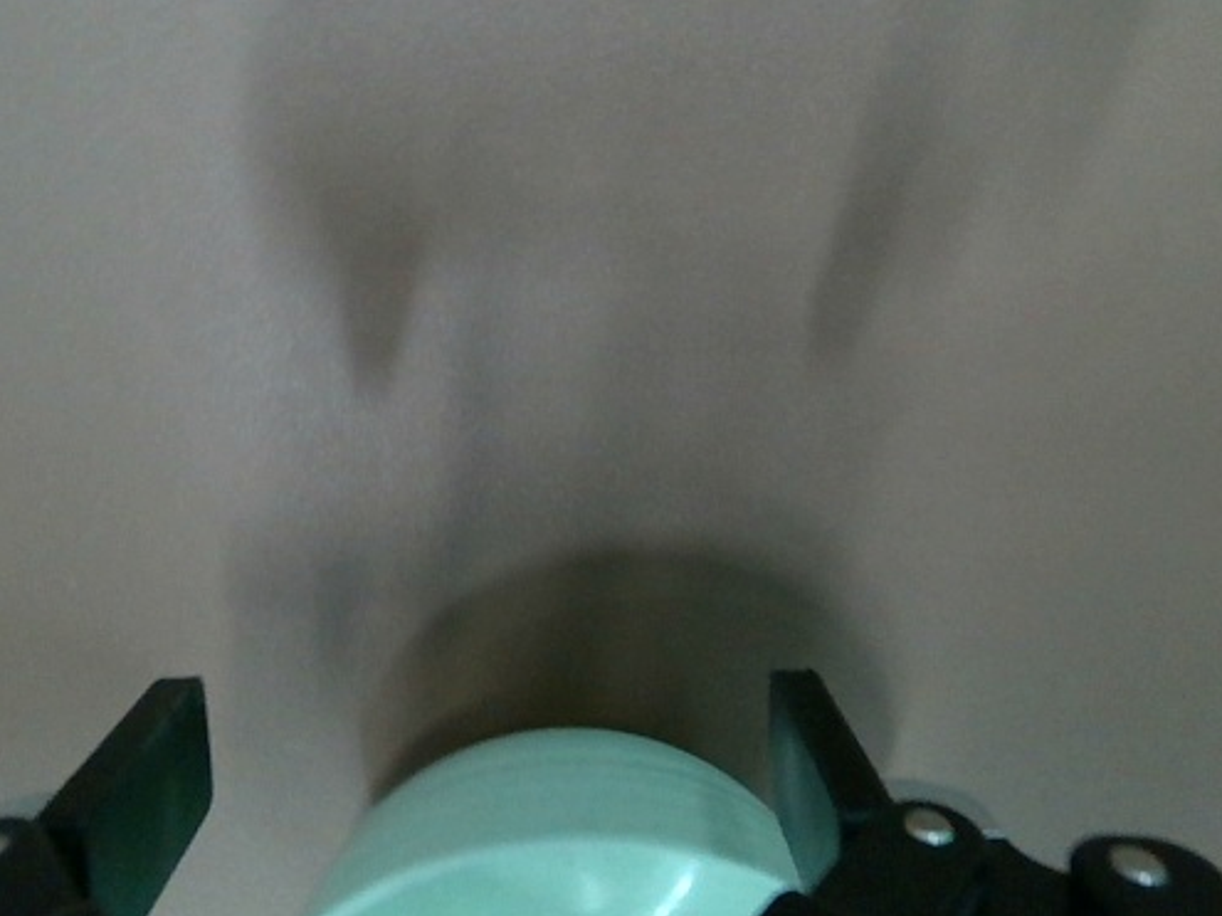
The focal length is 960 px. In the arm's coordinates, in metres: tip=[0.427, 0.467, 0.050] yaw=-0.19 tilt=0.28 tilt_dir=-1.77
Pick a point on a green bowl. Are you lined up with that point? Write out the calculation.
Green bowl: pixel (576, 838)
Where the gripper would land: (505, 518)
Gap right in the image ≈ 0.014 m
Gap up in the image ≈ -0.030 m
Image right, in the arm's axes = (cos(yaw), sin(yaw)) = (cos(-0.19), sin(-0.19)) = (0.982, -0.189)
Image up, in the arm's axes = (-sin(yaw), cos(yaw)) = (0.189, 0.982)
Move = gap right × image right + gap up × image up = 0.014 × (0.982, -0.189) + (-0.030) × (0.189, 0.982) = (0.008, -0.032) m
New position = tip + move = (0.427, 0.467) + (0.008, -0.032) = (0.435, 0.435) m
Length of the move = √(0.008² + (-0.032)²) = 0.033 m
Lined up (within 0.02 m)? 0.033 ≥ 0.02, so no
